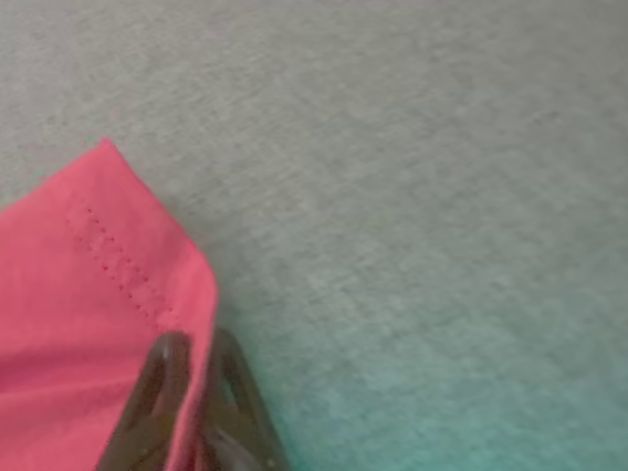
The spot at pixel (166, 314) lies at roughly 10.2 centimetres from the camera.
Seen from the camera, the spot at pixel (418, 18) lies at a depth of 15.7 centimetres.
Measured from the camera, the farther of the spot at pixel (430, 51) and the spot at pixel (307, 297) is the spot at pixel (430, 51).
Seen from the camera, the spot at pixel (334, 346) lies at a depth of 10.1 centimetres.
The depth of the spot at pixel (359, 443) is 9.0 centimetres.
